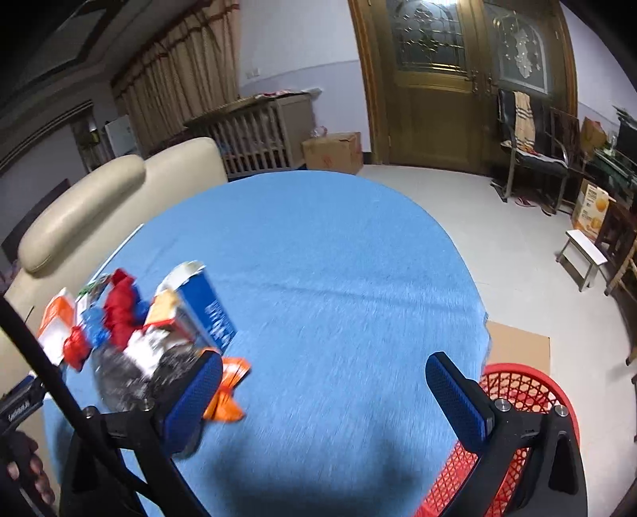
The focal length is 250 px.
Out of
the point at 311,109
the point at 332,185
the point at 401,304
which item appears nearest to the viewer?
the point at 401,304

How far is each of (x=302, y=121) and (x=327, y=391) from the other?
2354mm

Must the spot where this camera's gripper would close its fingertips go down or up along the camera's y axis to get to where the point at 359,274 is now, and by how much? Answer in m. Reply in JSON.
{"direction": "up", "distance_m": 0.042}

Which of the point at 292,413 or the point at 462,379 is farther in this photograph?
the point at 292,413

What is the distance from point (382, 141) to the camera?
212.5 cm

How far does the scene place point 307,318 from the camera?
0.820ft

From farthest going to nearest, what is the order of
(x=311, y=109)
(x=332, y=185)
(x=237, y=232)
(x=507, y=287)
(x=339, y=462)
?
(x=311, y=109)
(x=507, y=287)
(x=332, y=185)
(x=237, y=232)
(x=339, y=462)

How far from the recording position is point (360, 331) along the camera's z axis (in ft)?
0.75

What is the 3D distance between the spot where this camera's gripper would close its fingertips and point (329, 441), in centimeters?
9.2

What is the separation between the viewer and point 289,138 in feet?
5.99

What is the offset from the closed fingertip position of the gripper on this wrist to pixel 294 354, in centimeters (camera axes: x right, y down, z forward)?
(-2.8, 3.4, 9.3)

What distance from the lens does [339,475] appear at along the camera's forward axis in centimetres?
13.6

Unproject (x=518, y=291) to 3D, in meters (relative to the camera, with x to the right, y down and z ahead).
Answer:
(0.966, 0.061, 0.918)

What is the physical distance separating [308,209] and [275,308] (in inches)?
9.04

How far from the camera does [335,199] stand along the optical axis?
1.455ft

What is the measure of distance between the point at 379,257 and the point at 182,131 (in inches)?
138.33

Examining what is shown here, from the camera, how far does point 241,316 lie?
0.27 m

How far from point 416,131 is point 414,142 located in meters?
0.12

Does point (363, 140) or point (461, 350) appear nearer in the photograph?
point (461, 350)

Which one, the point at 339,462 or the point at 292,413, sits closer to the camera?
the point at 339,462

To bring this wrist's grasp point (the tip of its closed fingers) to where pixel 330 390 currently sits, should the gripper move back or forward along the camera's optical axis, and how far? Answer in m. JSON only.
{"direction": "forward", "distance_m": 0.061}

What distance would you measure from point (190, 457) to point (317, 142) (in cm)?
223.9

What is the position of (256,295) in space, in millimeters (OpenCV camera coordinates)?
(-79, 20, 287)

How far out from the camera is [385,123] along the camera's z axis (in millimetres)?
1996

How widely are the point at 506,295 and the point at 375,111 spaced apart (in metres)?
2.00

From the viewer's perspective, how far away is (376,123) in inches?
78.54

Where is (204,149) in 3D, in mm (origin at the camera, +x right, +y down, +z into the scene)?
(-479, -527, 806)
